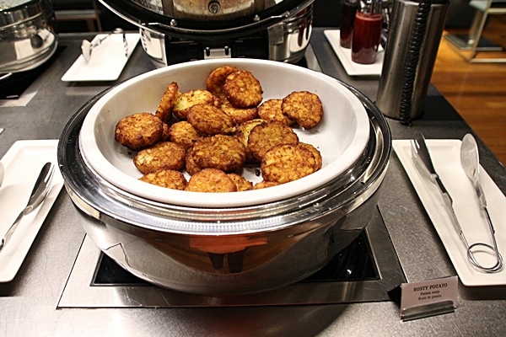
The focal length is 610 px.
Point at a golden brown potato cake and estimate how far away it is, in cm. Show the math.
Location: (287, 163)
Endpoints: (260, 168), (314, 159)
Span in pixels = √((314 − 260)² + (168 − 159)²) = 55 px
Real span ≈ 7.0 cm
Depth = focal length × real span ÷ span in pixels = 610 × 7.0 ÷ 55 = 77.6 cm
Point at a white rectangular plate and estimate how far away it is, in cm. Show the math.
Location: (103, 60)
Endpoints: (63, 81), (139, 36)
Span in pixels = √((139 − 63)² + (81 − 36)²) = 88 px
Real span ≈ 18.0 cm
Depth = focal length × real span ÷ span in pixels = 610 × 18.0 ÷ 88 = 124.8 cm
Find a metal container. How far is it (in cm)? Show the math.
Location: (210, 232)
Endpoints: (86, 230), (369, 217)
Span in pixels = √((369 − 86)² + (230 − 217)²) = 283 px
Real span ≈ 31.3 cm
Depth = focal length × real span ÷ span in pixels = 610 × 31.3 ÷ 283 = 67.5 cm
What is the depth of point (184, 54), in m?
1.119
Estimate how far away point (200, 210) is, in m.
0.659
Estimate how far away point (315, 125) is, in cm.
88.9
